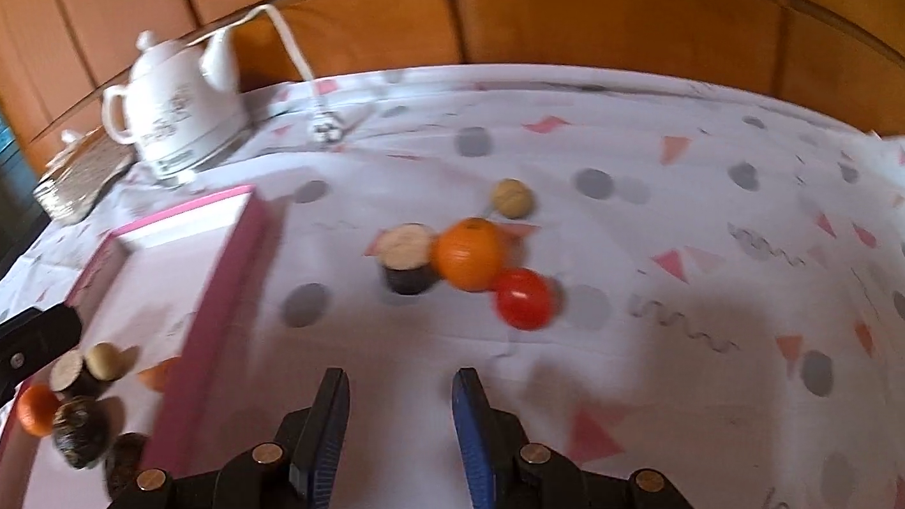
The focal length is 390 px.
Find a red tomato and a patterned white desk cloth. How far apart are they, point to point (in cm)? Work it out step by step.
Red tomato: pixel (523, 296), depth: about 17.5 cm
Patterned white desk cloth: pixel (729, 244), depth: about 18.9 cm
Gap across the image: about 16.1 cm
Depth gap = 18.9 - 17.5 = 1.4 cm
Total distance = sqrt(gap across the image^2 + depth gap^2) = sqrt(16.1^2 + 1.4^2) = 16.2 cm
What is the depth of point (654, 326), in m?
0.168
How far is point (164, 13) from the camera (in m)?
0.433
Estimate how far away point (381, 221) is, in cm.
26.7
